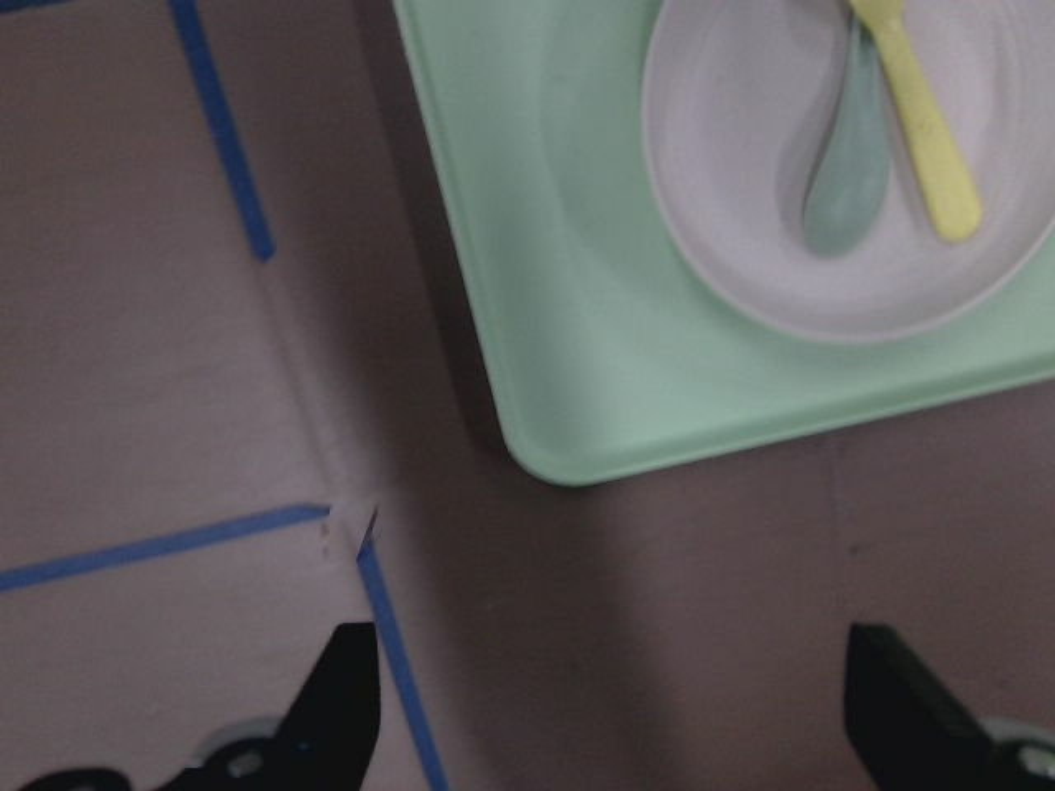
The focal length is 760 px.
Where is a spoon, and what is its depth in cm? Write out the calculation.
Location: (848, 190)
Edges: (830, 256), (879, 64)
Apparent span = sqrt((879 - 830)^2 + (256 - 64)^2) = 198 px
True span: about 7.9 cm
Distance = focal length * true span / apparent span = 760 * 7.9 / 198 = 30.3 cm
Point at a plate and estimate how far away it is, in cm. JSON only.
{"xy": [742, 73], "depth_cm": 31.6}
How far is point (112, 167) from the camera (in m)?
0.319
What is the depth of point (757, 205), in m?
0.329
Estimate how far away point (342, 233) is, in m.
0.329
